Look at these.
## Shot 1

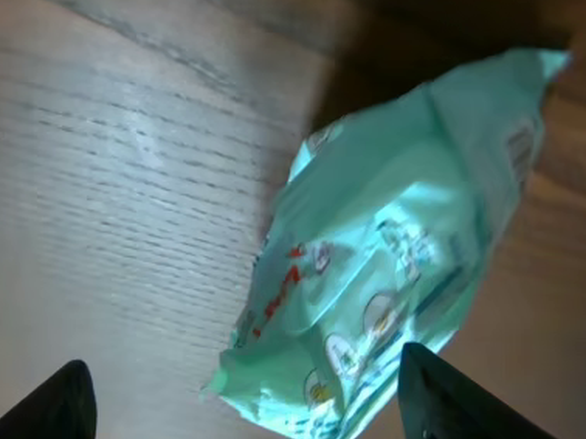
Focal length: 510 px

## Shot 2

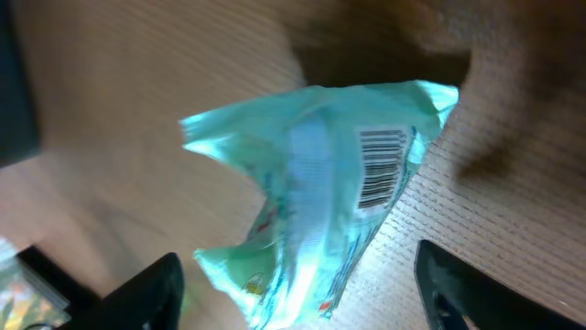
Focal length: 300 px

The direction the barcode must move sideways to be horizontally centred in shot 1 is left.
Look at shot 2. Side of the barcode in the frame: right.
